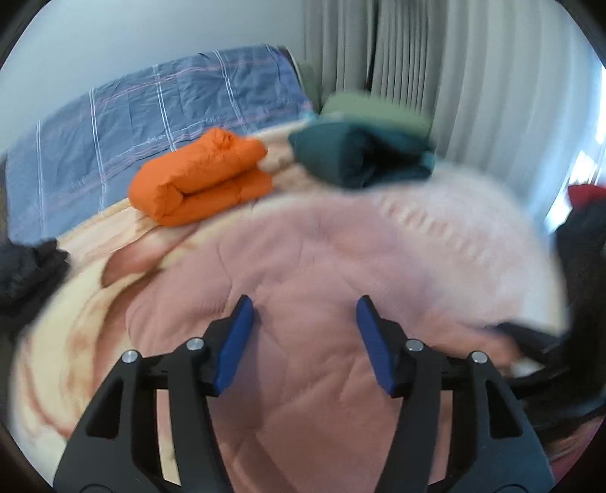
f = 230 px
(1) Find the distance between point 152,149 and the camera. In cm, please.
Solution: Depth: 68.5 cm.
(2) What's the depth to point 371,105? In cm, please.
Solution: It's 87.1 cm away.
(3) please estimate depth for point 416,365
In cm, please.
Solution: The depth is 6.4 cm.
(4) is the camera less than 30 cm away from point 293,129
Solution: nope
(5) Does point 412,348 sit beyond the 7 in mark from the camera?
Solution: nope
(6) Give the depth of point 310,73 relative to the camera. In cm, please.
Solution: The depth is 106.8 cm.
